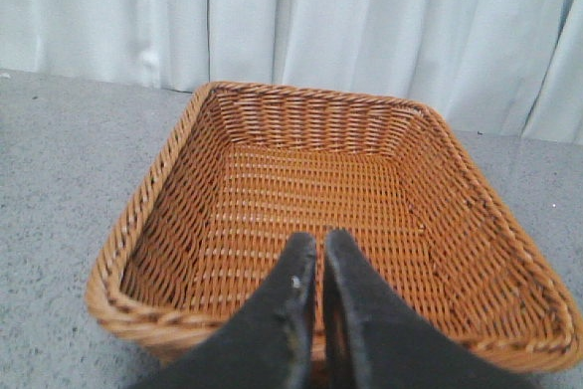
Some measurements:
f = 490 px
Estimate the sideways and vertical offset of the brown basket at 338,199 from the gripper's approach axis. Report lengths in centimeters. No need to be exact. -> 2cm right, 12cm down.
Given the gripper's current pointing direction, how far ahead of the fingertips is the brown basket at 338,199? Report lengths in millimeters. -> 286mm.
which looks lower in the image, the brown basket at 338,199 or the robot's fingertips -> The robot's fingertips.
